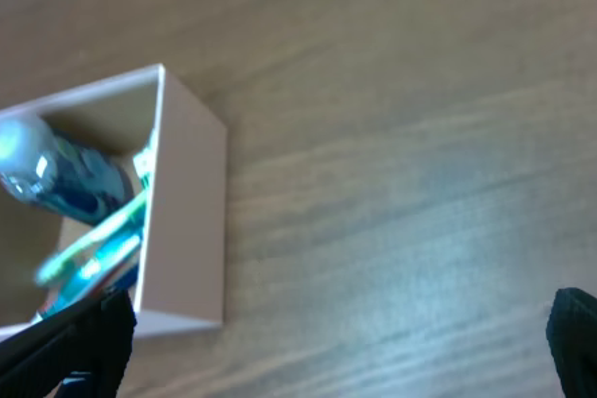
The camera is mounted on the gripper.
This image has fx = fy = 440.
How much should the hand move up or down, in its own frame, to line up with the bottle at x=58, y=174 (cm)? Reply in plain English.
Move the gripper 8.7 centimetres down.
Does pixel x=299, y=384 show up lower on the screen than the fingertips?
Yes.
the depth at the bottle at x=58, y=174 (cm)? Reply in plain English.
About 34.3 centimetres.
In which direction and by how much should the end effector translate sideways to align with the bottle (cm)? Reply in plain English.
It comes to 22.0 centimetres left.
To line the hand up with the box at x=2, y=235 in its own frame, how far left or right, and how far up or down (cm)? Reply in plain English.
Move 29.0 centimetres left and 14.9 centimetres down.
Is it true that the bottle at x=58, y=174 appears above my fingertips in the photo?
Yes.
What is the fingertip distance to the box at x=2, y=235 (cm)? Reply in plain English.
40.4 centimetres away.
